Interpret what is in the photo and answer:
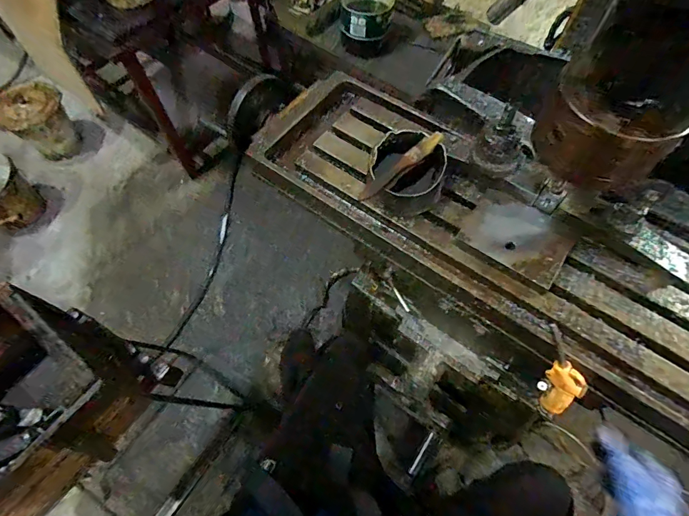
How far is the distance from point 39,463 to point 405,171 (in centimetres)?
57.3

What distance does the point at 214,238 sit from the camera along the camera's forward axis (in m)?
1.597

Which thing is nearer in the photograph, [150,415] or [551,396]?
[551,396]

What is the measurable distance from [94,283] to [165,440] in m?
0.679

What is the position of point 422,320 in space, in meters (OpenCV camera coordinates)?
(0.130, 0.105, 0.644)

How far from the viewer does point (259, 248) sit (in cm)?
145.7

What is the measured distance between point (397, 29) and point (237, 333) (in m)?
1.194

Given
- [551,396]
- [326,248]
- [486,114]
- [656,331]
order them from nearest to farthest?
[656,331], [551,396], [486,114], [326,248]

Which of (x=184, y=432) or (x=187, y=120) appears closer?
(x=184, y=432)

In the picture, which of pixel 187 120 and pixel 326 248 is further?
pixel 187 120

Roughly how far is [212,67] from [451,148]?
1401 mm

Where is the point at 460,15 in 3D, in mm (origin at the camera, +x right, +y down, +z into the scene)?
(411, -858, 1364)

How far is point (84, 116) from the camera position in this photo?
1.761m

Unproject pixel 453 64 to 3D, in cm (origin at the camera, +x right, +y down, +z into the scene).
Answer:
(22.4, -39.7, 79.0)

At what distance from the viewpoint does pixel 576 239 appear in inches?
19.78

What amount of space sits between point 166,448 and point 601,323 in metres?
1.245

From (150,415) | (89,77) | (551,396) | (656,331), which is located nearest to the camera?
(656,331)

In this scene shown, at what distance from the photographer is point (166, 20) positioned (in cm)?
132.3

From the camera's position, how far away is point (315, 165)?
603 mm

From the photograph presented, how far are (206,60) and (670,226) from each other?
161.7 cm

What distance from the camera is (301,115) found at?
0.639 meters

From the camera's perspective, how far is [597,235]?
507 mm

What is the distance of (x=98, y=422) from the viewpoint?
509 millimetres
